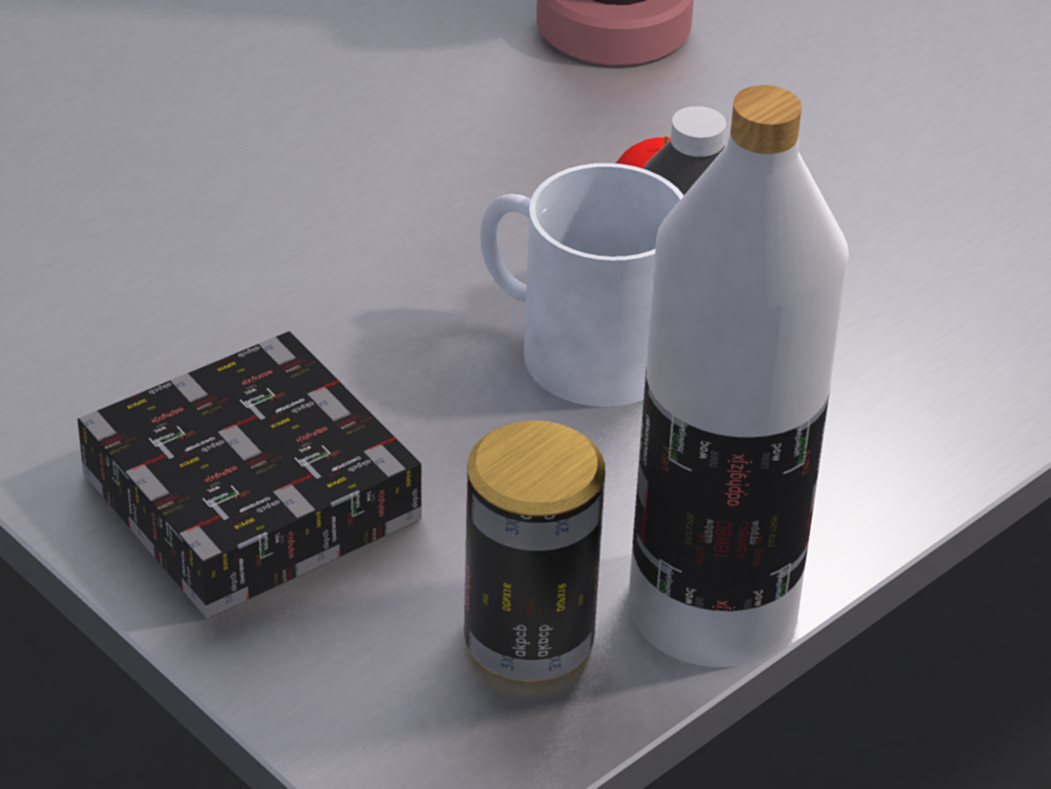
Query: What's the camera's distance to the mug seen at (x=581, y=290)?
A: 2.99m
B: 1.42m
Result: B
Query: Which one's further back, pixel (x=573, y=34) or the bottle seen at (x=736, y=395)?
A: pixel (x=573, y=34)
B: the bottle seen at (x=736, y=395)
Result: A
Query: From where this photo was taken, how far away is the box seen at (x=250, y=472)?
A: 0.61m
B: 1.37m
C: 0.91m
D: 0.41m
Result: B
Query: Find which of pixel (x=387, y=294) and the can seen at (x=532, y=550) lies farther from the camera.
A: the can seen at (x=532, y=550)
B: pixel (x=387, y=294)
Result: B
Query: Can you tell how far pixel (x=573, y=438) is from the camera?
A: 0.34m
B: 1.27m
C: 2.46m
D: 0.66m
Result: B
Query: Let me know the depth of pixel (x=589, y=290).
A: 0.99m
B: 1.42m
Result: B
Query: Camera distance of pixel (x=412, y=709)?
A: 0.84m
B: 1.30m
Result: B
